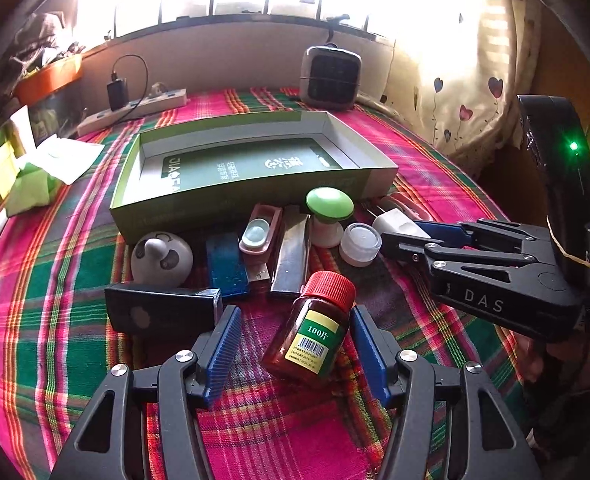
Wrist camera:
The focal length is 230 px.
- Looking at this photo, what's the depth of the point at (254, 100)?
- Roughly 42.1cm
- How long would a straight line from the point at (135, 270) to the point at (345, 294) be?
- Roughly 12.5cm
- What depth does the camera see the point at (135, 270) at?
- Roughly 12.1cm
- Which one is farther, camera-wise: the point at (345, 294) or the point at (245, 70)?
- The point at (245, 70)
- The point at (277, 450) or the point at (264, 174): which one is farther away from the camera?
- The point at (264, 174)
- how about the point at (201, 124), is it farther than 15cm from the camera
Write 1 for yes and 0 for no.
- 1
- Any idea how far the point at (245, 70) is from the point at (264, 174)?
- Roughly 48.2cm
